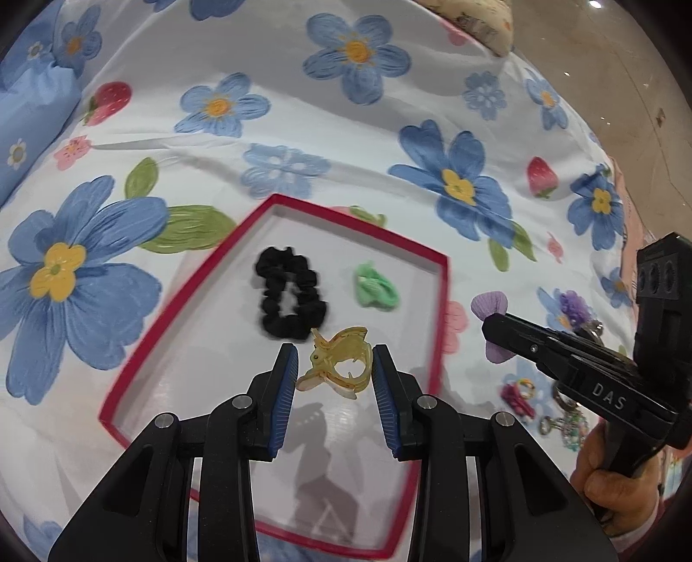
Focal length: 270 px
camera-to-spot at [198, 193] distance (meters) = 0.277
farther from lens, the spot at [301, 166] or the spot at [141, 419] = spot at [301, 166]
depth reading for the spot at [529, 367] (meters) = 0.249
